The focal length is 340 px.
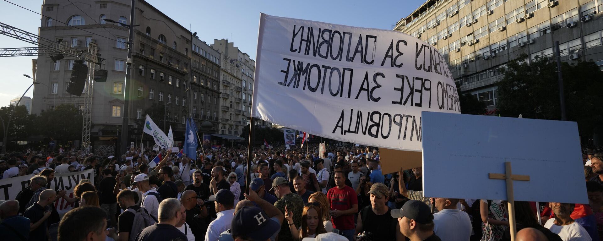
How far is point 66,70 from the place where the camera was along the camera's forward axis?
1779 inches

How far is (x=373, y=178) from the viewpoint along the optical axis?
27.7 feet

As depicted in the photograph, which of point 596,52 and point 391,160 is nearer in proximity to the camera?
point 391,160

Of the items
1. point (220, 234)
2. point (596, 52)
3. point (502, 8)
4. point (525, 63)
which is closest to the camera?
point (220, 234)

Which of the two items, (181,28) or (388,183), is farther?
(181,28)

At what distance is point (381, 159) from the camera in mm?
4758

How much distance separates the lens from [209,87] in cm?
6731

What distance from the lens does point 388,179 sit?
9.88 m

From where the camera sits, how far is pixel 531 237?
2338 millimetres

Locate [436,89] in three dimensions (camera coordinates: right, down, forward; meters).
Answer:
(1.91, -0.44, 4.78)

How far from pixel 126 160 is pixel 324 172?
8105 mm

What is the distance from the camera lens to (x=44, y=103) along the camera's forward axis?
46.0 metres

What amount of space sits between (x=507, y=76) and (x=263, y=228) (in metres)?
25.6

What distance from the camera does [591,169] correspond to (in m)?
6.41

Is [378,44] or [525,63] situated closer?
[378,44]

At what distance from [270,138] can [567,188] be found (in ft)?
213

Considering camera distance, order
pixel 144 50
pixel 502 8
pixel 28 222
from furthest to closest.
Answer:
1. pixel 144 50
2. pixel 502 8
3. pixel 28 222

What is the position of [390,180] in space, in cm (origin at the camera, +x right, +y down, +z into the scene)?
(238, 160, 899)

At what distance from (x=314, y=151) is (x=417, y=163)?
2309 cm

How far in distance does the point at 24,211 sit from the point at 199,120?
58245 mm

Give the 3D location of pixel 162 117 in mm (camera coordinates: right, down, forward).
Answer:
(-19345, -349, 46906)

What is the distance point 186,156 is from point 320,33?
32.8ft

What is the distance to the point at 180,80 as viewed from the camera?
57.8 meters
